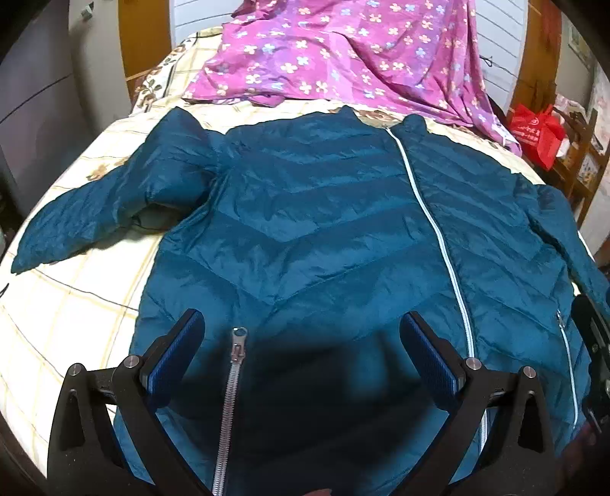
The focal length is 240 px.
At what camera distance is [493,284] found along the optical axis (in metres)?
0.18

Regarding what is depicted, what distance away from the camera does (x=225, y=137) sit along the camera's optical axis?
0.921 feet

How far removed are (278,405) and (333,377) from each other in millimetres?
39

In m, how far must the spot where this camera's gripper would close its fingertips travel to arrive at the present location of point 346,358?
0.05

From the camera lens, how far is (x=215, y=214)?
21.7cm

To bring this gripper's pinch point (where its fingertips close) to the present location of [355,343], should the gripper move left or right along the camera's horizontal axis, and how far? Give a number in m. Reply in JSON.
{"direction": "right", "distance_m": 0.035}

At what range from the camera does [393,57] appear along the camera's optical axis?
0.62 metres

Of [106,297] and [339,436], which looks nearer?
[339,436]

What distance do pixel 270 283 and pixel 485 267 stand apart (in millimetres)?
214

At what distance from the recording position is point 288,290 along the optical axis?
173 mm

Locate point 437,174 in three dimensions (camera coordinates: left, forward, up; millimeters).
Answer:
(-197, 290, 111)

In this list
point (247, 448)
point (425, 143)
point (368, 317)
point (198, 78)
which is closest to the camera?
point (247, 448)

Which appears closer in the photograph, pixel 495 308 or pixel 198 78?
pixel 495 308

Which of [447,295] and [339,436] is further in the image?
[447,295]

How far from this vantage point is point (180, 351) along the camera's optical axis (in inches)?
3.15

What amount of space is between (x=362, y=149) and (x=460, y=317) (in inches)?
10.02

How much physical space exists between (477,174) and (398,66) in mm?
673

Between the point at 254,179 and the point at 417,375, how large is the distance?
0.24 meters

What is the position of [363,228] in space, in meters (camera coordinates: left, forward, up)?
(-0.057, 0.212, 0.020)

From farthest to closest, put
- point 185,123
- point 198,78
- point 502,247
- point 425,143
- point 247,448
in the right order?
1. point 198,78
2. point 425,143
3. point 185,123
4. point 502,247
5. point 247,448

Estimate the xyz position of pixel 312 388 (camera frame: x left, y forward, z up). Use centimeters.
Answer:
(-0.6, 12.7, -8.5)

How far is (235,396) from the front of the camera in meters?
0.12

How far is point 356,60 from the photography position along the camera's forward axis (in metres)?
0.64

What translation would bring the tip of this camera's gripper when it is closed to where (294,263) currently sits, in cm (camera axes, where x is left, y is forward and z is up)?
(0.6, 5.8, 2.5)

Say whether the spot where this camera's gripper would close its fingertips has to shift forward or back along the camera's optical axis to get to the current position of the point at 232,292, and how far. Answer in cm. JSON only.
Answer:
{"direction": "forward", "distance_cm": 4.2}

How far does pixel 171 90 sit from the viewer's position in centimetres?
60.8
